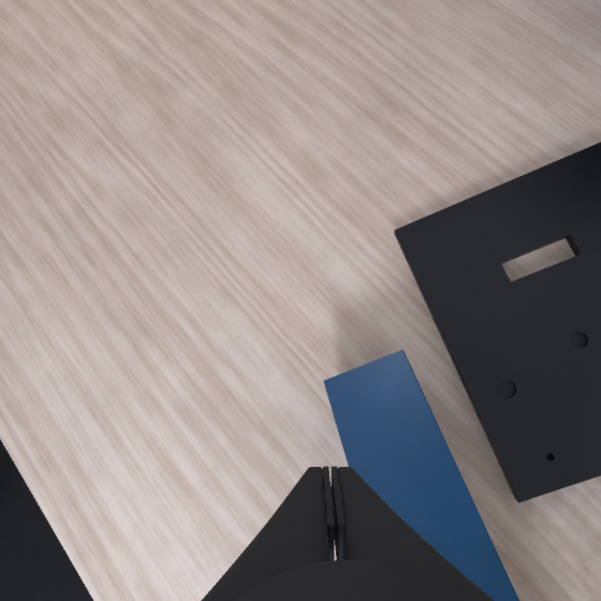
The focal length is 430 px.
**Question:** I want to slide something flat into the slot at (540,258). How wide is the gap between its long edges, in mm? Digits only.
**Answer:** 14

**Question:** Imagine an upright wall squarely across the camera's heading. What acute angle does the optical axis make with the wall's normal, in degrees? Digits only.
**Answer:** 75

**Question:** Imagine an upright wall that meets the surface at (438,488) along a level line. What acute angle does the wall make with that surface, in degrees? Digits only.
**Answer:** 62

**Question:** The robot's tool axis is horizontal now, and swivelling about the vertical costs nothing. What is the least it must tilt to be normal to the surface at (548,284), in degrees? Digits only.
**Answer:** 90

